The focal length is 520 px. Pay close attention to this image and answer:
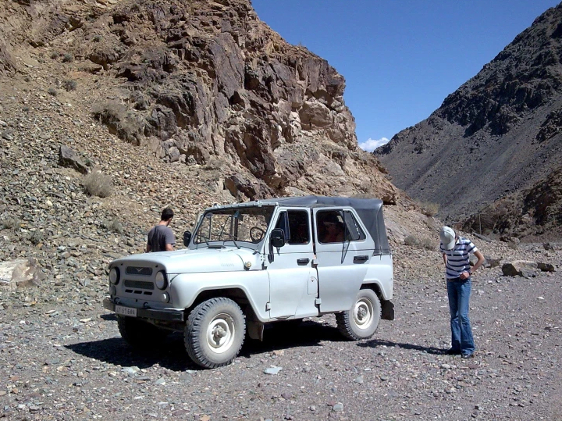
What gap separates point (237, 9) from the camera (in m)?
24.7

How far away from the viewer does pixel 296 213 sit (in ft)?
24.4

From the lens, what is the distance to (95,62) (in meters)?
20.6

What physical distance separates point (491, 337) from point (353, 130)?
23.2 meters

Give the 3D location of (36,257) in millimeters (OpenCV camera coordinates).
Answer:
(-5211, 997, 11003)

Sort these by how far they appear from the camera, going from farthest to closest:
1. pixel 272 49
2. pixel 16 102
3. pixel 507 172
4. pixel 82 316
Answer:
pixel 507 172 > pixel 272 49 > pixel 16 102 > pixel 82 316

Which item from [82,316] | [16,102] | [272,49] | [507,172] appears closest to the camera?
[82,316]

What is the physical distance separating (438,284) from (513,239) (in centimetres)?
2550

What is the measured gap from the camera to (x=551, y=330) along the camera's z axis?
8531mm

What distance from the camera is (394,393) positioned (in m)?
5.43

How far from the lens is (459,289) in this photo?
23.2 feet

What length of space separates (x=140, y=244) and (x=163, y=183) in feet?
13.0

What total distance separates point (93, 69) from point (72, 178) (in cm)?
759

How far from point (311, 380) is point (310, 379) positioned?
0.19 feet

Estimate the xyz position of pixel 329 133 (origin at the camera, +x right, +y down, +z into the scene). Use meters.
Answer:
(2.66, -4.22, 28.28)

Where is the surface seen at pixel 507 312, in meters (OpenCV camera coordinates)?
(4.59, 2.05, 10.49)

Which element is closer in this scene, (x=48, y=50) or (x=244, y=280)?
(x=244, y=280)

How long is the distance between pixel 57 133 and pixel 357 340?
12188mm

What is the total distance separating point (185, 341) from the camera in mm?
6030

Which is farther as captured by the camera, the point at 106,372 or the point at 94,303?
the point at 94,303

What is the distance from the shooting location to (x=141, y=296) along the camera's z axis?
250 inches

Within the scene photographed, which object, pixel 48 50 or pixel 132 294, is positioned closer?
pixel 132 294

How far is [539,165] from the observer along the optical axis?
67.0 m
